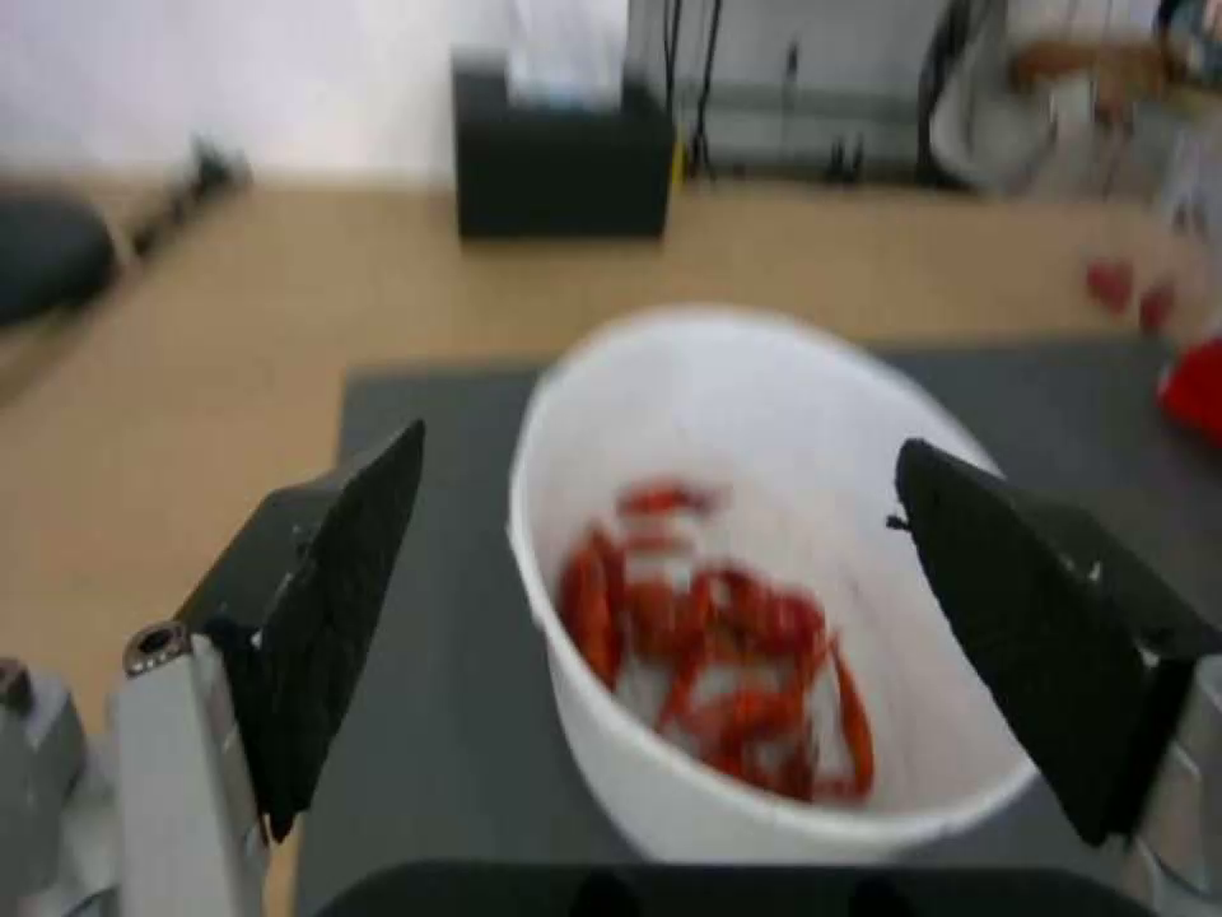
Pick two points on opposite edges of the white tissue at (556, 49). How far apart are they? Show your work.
Real size ≈ 10.1 cm
Edges: (512, 46), (624, 55)
Size in pixels = √((624 − 512)² + (55 − 46)²) = 112 px
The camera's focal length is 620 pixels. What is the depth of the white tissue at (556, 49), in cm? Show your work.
Distance from the camera = focal length × real size / size in pixels = 620 × 10.1 / 112 = 55.9 cm
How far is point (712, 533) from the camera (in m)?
0.356
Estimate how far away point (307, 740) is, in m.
0.087
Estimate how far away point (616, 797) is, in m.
0.236
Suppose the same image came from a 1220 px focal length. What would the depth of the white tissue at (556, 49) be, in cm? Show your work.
Distance from the camera = focal length × real size / size in pixels = 1220 × 10.1 / 112 = 110.0 cm
